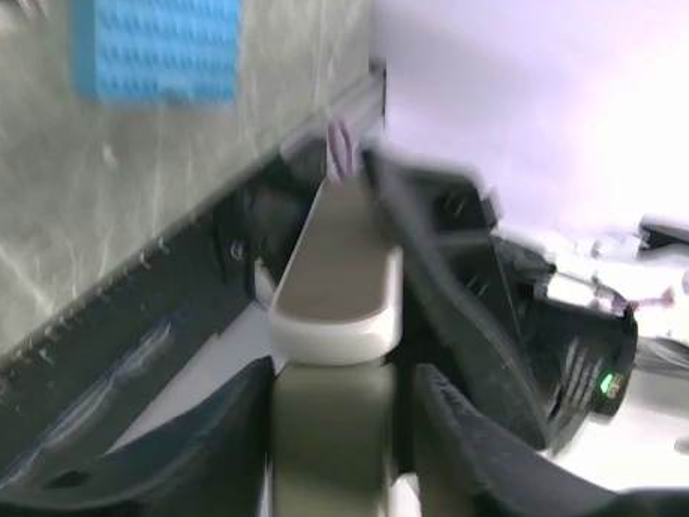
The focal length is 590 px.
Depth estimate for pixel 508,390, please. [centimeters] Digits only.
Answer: 18.7
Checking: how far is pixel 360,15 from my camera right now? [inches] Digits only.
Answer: 25.8
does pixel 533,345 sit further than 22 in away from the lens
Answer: No.
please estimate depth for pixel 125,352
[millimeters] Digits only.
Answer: 402
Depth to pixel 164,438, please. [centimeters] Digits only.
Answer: 9.1
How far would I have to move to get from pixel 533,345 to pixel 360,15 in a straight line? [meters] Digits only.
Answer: 0.493
